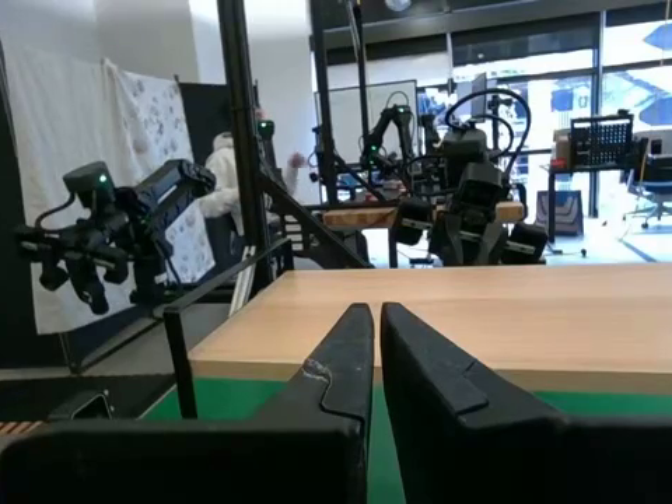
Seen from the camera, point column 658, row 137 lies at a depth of 2.853 m.
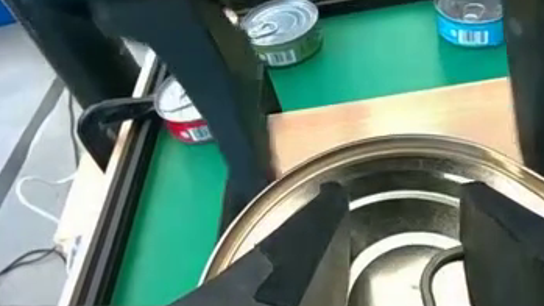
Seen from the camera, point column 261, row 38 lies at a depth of 0.464 m.
